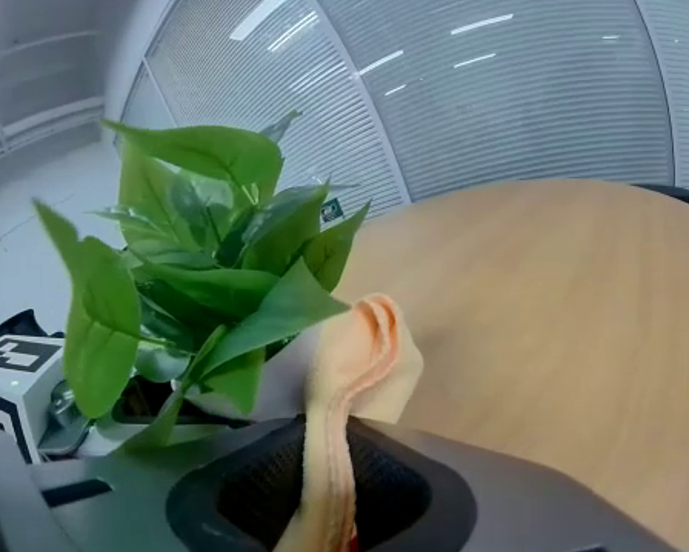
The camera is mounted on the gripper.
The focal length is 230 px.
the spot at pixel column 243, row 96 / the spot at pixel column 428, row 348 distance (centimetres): 132.6
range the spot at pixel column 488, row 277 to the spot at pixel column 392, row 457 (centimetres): 24.9
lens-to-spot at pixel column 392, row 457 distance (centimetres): 6.5
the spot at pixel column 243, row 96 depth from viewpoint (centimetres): 93.8
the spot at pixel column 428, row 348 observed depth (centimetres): 19.7
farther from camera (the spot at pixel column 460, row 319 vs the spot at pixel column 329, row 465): spot at pixel column 460, row 319
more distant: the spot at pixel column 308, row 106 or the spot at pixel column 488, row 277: spot at pixel column 308, row 106
